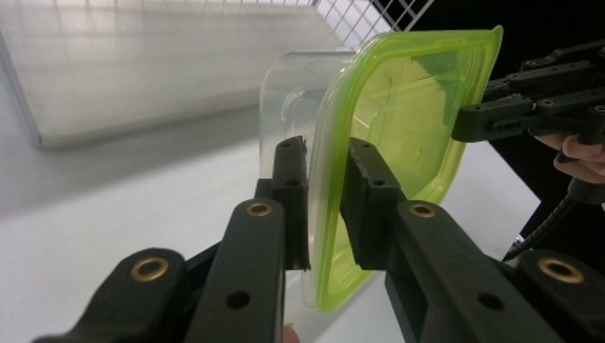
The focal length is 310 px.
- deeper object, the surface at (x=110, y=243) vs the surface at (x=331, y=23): the surface at (x=331, y=23)
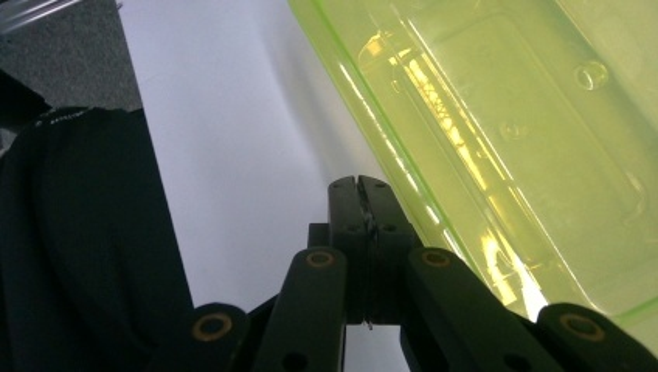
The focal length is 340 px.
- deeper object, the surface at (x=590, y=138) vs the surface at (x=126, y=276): the surface at (x=126, y=276)
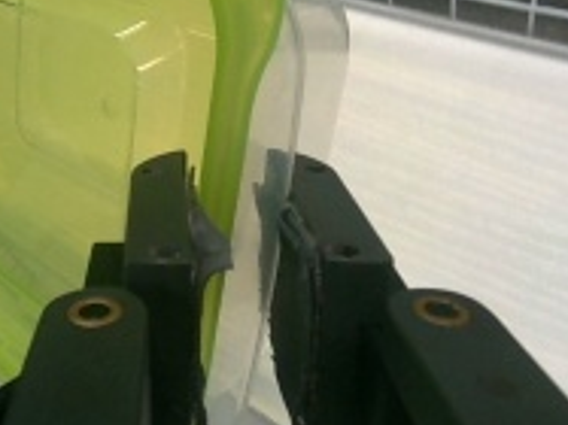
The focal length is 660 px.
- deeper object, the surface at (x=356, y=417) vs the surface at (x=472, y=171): the surface at (x=472, y=171)
